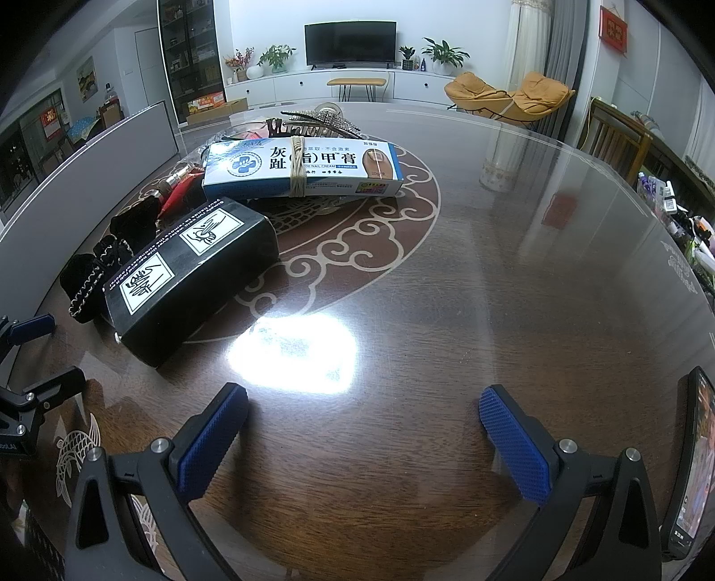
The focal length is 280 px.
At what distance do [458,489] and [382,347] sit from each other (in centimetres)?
5.3

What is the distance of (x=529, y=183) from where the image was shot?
18.4cm

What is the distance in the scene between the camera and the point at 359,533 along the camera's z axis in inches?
2.20

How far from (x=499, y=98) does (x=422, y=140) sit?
1654 millimetres

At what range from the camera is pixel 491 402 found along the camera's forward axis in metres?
0.070

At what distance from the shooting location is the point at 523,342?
93 mm

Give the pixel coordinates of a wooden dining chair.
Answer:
(618, 138)

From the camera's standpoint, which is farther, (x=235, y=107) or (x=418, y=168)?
(x=235, y=107)

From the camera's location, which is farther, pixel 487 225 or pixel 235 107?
pixel 235 107

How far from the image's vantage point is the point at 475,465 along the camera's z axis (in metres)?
0.067

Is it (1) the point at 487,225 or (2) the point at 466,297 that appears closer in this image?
(2) the point at 466,297

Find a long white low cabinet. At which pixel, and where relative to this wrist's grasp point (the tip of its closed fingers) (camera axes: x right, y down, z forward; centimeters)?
[317, 86], offset (-39.6, -211.5, 184.1)

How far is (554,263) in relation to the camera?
4.76 inches

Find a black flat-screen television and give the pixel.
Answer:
(350, 44)

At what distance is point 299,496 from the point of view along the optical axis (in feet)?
0.205

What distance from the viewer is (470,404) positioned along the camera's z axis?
80mm

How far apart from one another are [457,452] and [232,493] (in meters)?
0.067

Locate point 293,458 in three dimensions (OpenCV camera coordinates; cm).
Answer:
(-1.9, 4.3, 6.9)

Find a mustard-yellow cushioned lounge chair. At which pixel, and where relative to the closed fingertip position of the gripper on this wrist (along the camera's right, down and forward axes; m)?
(510,99), offset (0.922, -1.303, 1.007)

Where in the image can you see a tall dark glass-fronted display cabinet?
(190,58)

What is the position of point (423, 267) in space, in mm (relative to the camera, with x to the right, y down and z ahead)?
(28, -17, 116)

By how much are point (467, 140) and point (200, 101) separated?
311.4 cm
